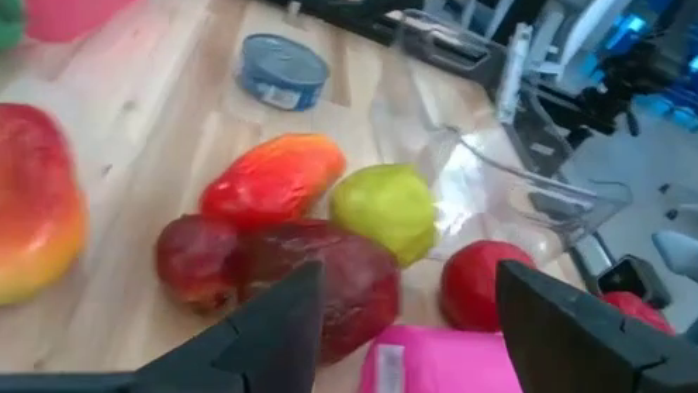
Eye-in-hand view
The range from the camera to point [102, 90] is 361 mm.
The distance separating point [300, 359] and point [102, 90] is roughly 351 mm.
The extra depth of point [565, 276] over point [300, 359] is 337 mm.
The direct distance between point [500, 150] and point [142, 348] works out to 466 mm.
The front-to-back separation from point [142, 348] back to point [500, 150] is 336 mm.
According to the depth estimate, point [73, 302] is 236 mm from the camera.
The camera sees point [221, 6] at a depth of 550 mm.
